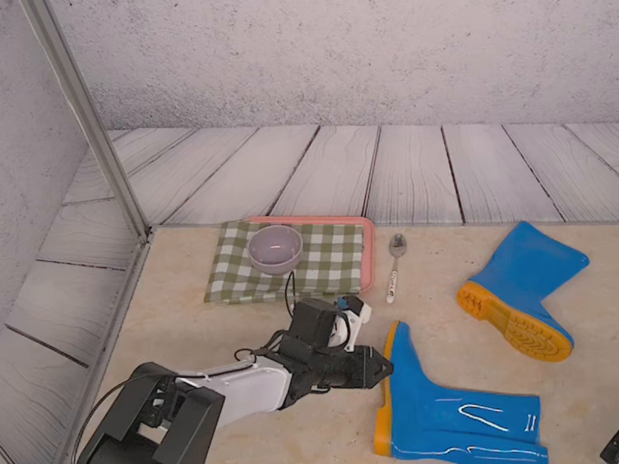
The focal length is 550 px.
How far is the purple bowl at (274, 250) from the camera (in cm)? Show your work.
Edge pixels: (246, 250), (302, 250)
Real span ≈ 11.4 cm
Apparent span = 302 - 246 = 56 px
Depth = focal length × real span / apparent span = 550 × 11.4 / 56 = 112.0 cm
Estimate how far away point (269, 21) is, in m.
0.93
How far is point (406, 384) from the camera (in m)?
0.93
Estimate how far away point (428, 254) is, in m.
1.18
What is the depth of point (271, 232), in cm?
114.3
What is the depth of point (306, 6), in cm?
90.5
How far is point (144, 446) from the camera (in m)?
0.50
